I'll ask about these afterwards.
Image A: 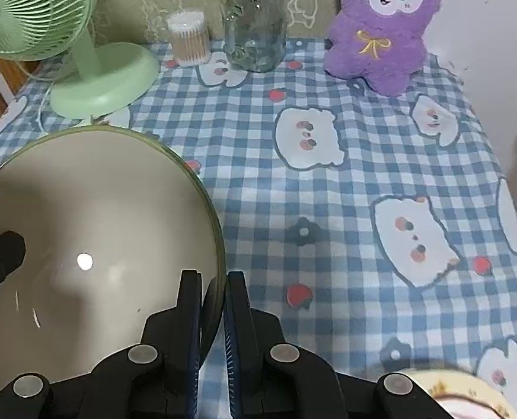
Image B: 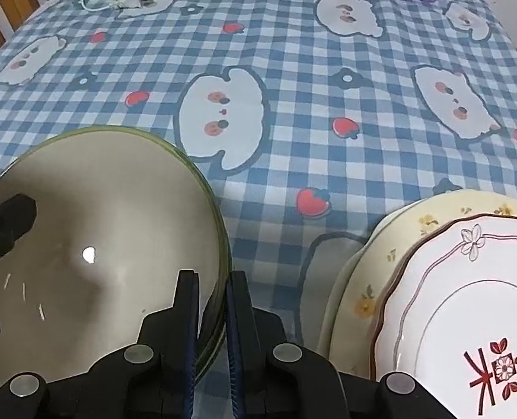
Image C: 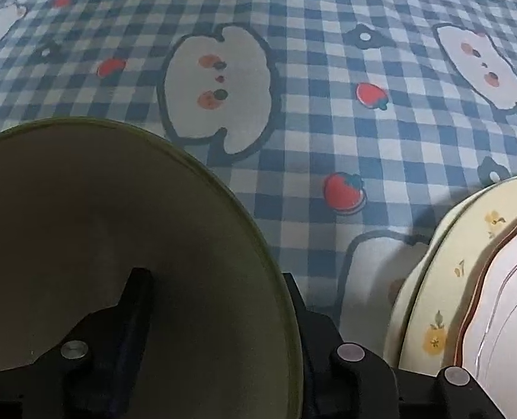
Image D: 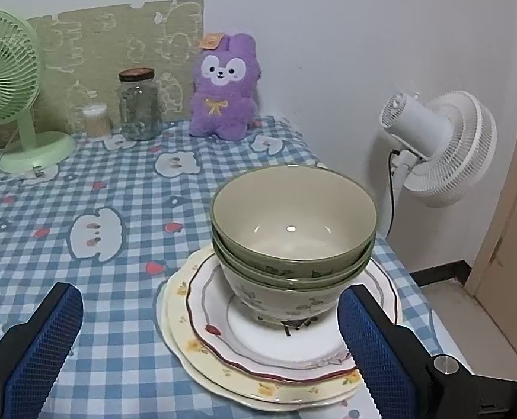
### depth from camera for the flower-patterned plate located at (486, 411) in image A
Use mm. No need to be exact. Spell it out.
two hundred three millimetres

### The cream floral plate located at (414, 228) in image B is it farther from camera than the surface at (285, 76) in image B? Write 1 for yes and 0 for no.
0

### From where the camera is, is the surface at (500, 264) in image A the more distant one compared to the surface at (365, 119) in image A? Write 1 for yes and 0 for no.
0

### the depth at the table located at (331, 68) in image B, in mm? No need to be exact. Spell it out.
three hundred twenty-five millimetres

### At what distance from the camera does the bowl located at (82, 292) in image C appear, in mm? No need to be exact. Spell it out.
one hundred twenty millimetres

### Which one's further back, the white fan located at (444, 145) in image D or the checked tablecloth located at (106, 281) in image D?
the white fan

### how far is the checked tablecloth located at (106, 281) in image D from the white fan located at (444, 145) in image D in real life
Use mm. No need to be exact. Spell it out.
seven hundred twenty-eight millimetres

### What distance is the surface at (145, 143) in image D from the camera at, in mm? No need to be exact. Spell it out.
six hundred ninety-three millimetres

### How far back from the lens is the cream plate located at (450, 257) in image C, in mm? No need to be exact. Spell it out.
one hundred thirty-eight millimetres

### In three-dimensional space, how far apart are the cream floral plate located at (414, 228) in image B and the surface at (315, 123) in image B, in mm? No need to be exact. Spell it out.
one hundred thirty-one millimetres

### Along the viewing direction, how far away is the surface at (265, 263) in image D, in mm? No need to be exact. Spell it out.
two hundred thirty millimetres

